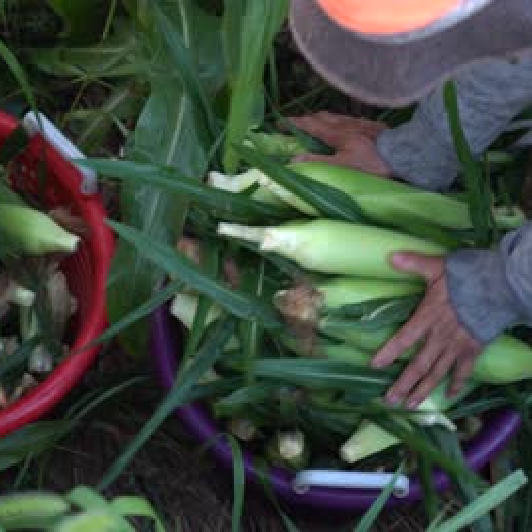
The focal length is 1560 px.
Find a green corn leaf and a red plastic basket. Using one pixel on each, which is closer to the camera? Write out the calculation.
Green corn leaf: pixel (190, 190), depth ≈ 163.0 cm
Red plastic basket: pixel (79, 277), depth ≈ 179.3 cm
Compare the depths: 163.0 < 179.3
Closer: green corn leaf
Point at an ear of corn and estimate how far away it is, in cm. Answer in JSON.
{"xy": [383, 198], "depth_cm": 170.9}
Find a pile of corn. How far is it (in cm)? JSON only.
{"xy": [333, 309], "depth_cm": 167.2}
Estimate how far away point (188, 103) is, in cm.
176.5
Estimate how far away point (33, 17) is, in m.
2.004
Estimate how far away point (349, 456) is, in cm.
171.1
